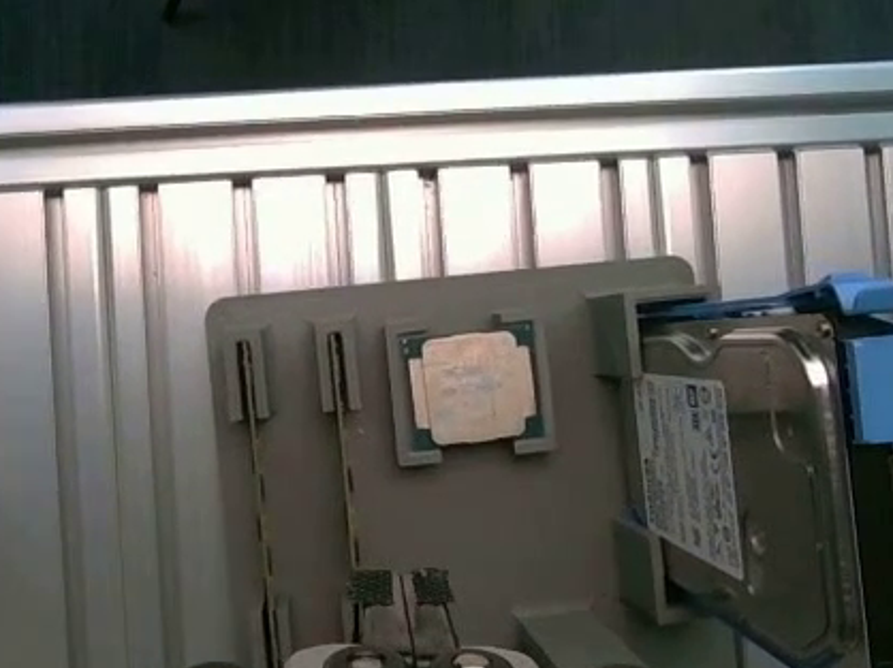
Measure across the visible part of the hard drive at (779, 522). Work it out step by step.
Real size ≈ 9.8 cm
Edges: (757, 317), (796, 667)
Size in the image = √((796 - 757)² + (667 - 317)²) = 352 px
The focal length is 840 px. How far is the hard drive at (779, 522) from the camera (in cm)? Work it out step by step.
Depth = focal length × real size / size in the image = 840 × 9.8 / 352 = 23.4 cm
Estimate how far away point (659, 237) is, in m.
0.365
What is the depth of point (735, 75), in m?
0.370
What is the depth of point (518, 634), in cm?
34.7
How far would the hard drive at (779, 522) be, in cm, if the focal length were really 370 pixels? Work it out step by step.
Depth = focal length × real size / size in the image = 370 × 9.8 / 352 = 10.3 cm
